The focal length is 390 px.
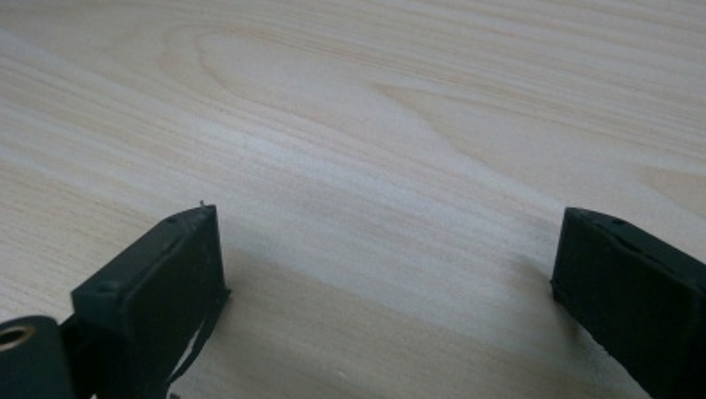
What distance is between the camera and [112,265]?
62mm

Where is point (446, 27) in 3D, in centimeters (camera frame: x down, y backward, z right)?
(-6.6, -14.7, 3.6)

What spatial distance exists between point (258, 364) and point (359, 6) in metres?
0.134

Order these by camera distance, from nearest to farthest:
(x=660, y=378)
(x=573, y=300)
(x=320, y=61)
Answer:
(x=660, y=378) < (x=573, y=300) < (x=320, y=61)

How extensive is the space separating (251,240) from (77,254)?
0.047 metres

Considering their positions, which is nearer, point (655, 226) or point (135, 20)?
point (655, 226)

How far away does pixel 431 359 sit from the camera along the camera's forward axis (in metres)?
0.091

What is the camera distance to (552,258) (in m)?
0.103

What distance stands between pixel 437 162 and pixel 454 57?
0.047 metres

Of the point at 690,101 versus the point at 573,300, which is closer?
the point at 573,300

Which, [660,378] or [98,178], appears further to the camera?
[98,178]

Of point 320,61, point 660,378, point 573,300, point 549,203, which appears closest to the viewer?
point 660,378

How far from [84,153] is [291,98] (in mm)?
67

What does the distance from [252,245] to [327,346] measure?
1.32 inches

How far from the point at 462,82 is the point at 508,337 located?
8.4cm

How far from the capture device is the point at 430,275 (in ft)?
0.330

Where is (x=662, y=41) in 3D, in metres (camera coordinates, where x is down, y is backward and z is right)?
(-0.059, -0.143, 0.116)

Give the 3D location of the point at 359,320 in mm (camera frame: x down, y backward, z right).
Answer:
(30, -95, 2)

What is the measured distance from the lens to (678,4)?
153mm

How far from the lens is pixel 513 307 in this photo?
3.80 inches

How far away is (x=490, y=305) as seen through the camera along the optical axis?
9.7 centimetres

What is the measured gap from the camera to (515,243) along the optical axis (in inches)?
4.13

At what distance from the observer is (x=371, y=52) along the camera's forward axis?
0.461ft
